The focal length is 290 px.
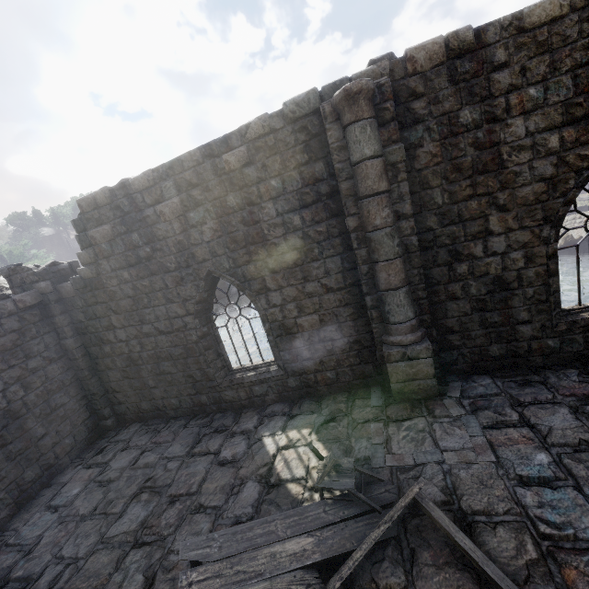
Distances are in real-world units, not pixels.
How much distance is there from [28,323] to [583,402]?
517 inches

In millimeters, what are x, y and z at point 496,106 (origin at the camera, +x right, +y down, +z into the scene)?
(3714, -3460, 5414)

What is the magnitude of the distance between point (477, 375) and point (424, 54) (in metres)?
6.74

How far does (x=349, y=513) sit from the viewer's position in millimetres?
4590

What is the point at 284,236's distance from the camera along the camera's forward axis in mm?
6891

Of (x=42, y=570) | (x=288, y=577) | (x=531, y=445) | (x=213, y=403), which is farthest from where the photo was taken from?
(x=213, y=403)

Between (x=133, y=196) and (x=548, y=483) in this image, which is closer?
(x=548, y=483)

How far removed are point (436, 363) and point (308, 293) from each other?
3.42 meters

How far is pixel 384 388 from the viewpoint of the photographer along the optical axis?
7516 millimetres

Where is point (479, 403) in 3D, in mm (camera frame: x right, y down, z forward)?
(3872, 2277, 6148)

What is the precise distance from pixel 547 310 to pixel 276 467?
6.65 metres

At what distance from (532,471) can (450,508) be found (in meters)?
1.44

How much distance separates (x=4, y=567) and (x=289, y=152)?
33.4 ft

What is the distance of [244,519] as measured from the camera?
210 inches

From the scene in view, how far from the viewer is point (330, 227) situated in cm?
665

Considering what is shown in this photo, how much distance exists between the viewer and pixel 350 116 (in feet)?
17.5

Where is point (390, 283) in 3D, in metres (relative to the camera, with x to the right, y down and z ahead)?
(2.04, -0.22, 6.25)

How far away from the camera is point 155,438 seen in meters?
8.52

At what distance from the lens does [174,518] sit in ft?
19.2

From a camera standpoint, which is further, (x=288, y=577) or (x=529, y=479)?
(x=529, y=479)

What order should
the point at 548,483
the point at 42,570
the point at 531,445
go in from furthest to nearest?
the point at 42,570, the point at 531,445, the point at 548,483

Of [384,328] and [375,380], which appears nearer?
[384,328]

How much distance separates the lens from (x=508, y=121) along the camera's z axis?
545 centimetres
